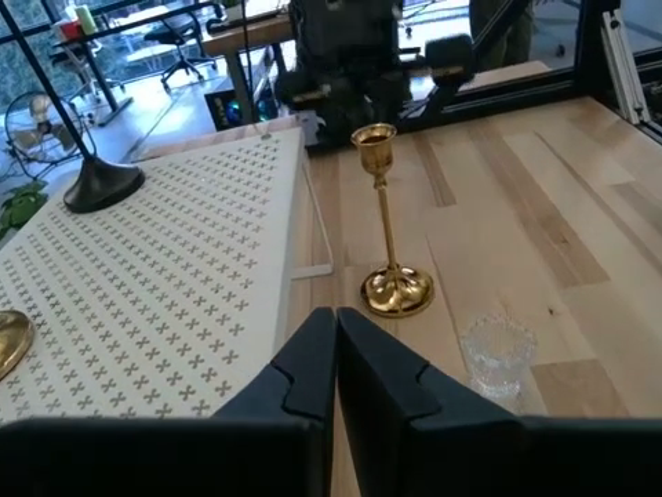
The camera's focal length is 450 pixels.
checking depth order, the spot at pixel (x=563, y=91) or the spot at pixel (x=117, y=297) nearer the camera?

the spot at pixel (x=117, y=297)

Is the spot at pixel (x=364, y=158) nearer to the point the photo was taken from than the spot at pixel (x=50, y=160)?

yep

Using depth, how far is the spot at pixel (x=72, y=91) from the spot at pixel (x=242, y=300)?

531.7 cm

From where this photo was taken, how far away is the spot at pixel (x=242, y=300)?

22.2 cm

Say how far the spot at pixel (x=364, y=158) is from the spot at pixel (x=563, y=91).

50.1 cm

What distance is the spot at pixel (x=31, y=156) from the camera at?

355.1 cm

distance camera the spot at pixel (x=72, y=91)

449.4 cm

